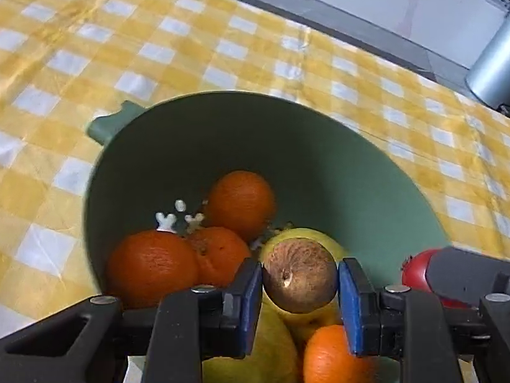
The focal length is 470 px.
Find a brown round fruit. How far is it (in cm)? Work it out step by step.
Location: (301, 270)
Edge pixels: (299, 239), (299, 313)
Span in pixels = 313 - 239 = 74 px
True span ≈ 2.4 cm
Depth = focal length · true span / span in pixels = 470 · 2.4 / 74 = 15.2 cm
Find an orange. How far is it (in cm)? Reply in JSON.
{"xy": [332, 371], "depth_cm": 19.3}
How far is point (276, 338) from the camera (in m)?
0.196
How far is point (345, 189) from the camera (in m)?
0.302
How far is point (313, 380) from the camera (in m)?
0.194
